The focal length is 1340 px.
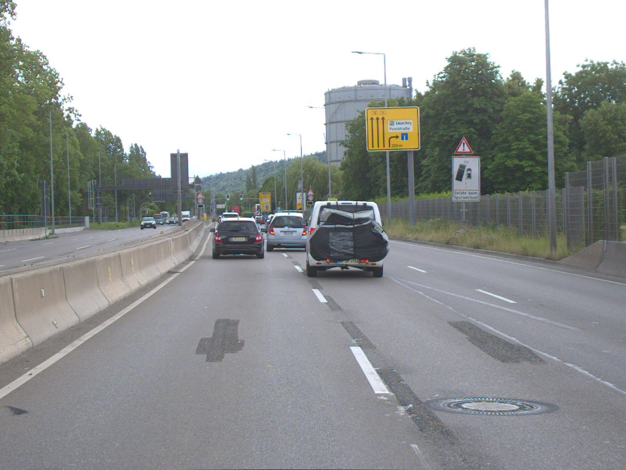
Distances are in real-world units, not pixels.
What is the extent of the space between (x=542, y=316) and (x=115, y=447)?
12890mm

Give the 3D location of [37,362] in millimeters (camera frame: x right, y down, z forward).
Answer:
(-2861, 1313, 13883)

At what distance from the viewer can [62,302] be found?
17.3 meters

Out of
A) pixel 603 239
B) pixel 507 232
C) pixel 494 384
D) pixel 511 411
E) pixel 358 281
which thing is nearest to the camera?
pixel 511 411

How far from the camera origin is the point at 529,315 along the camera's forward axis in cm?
2071

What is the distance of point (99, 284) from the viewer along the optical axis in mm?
20922

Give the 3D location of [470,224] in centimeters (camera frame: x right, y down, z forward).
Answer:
(755, -51, 6426)

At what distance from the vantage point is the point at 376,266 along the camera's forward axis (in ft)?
102

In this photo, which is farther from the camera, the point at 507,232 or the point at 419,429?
the point at 507,232

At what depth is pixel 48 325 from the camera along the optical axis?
621 inches

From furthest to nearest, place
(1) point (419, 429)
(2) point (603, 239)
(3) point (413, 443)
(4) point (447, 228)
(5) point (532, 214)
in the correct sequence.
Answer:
(4) point (447, 228) > (5) point (532, 214) > (2) point (603, 239) > (1) point (419, 429) > (3) point (413, 443)

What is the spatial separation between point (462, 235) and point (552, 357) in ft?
150

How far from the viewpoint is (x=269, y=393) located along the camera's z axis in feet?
37.9

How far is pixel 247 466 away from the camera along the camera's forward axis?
8230 millimetres

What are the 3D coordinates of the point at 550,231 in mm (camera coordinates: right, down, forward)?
(8412, -115, 47725)

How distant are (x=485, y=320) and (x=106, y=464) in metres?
12.6

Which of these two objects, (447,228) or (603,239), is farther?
(447,228)

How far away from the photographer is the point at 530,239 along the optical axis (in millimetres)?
43399

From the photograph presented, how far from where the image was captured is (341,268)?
3154cm

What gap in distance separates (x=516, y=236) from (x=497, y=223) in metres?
5.92

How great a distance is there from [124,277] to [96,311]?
15.8 ft

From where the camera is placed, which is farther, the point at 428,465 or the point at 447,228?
the point at 447,228

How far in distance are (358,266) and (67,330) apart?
48.7ft
